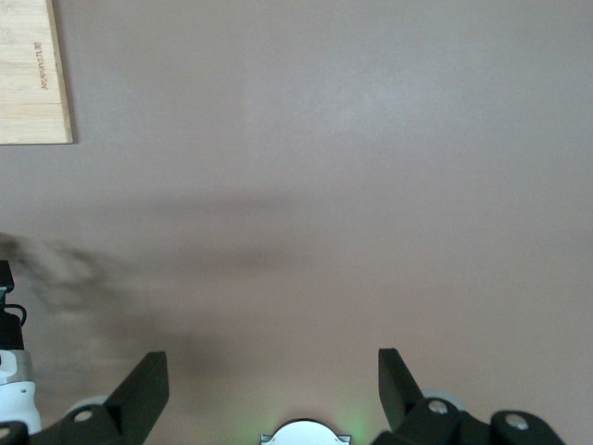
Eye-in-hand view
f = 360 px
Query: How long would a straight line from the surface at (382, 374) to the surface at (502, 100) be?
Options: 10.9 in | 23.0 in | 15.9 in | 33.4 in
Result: 23.0 in
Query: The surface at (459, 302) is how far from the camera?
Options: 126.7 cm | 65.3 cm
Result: 65.3 cm
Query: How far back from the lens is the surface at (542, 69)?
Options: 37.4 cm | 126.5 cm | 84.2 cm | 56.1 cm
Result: 56.1 cm
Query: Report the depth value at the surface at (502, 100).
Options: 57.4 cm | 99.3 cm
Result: 57.4 cm
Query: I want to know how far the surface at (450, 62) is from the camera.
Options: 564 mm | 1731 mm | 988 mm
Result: 564 mm
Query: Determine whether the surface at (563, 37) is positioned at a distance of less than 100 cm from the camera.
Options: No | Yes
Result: Yes
